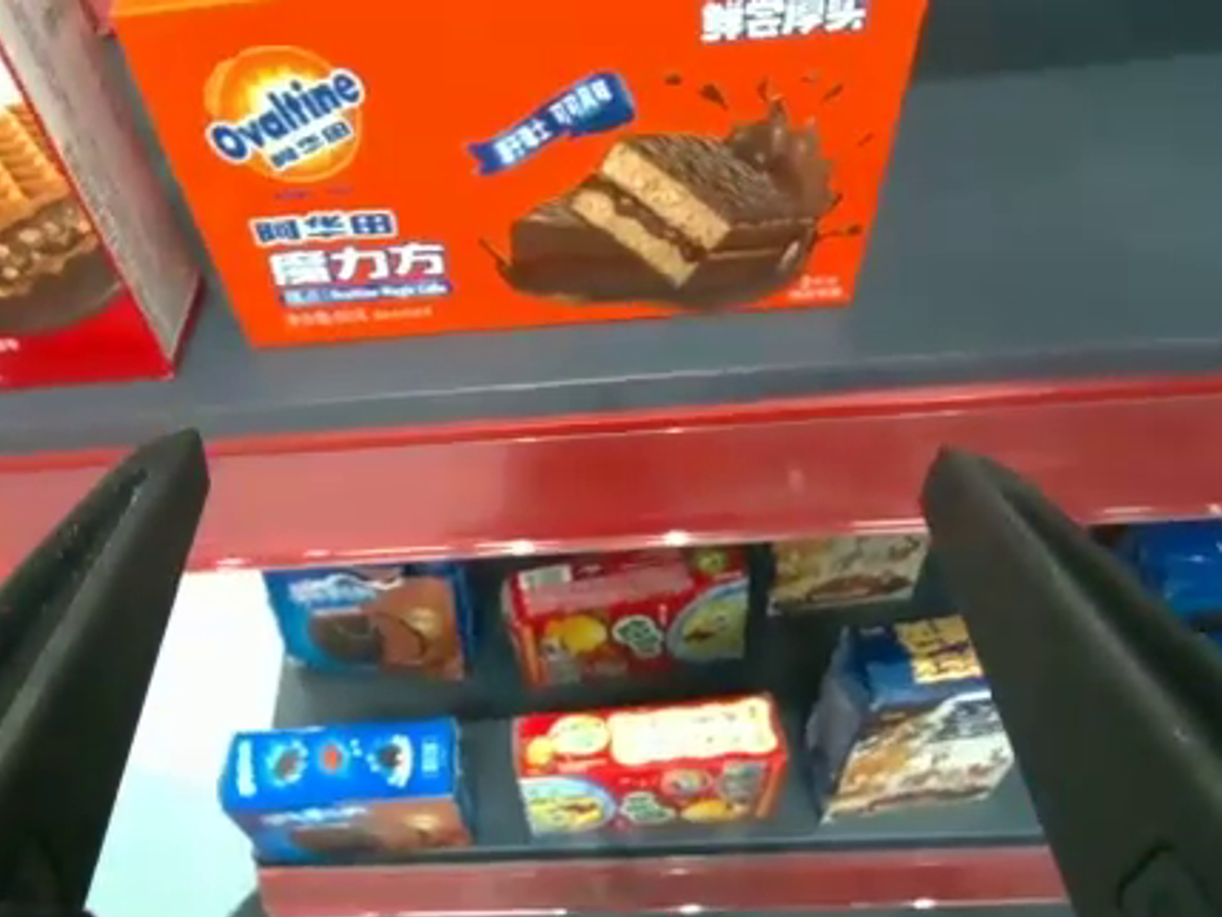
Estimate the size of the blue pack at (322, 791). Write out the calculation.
True span ≈ 13.4 cm
Edge pixels: (220, 801), (459, 780)
Span in pixels = sqrt((459 - 220)^2 + (801 - 780)^2) = 240 px
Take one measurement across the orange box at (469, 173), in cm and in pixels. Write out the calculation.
True span ≈ 16.4 cm
Edge pixels: (175, 173), (881, 173)
Span in pixels = 881 - 175 = 706 px
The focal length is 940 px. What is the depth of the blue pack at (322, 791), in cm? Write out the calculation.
Depth = focal length * true span / span in pixels = 940 * 13.4 / 240 = 52.5 cm
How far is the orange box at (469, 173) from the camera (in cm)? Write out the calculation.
Depth = focal length * true span / span in pixels = 940 * 16.4 / 706 = 21.8 cm
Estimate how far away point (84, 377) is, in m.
0.258
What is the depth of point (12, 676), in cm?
8.8
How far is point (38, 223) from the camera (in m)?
0.218
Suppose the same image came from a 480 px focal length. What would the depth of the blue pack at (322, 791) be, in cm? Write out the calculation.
Depth = focal length * true span / span in pixels = 480 * 13.4 / 240 = 26.8 cm
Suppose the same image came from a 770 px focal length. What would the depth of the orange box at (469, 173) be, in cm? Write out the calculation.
Depth = focal length * true span / span in pixels = 770 * 16.4 / 706 = 17.9 cm
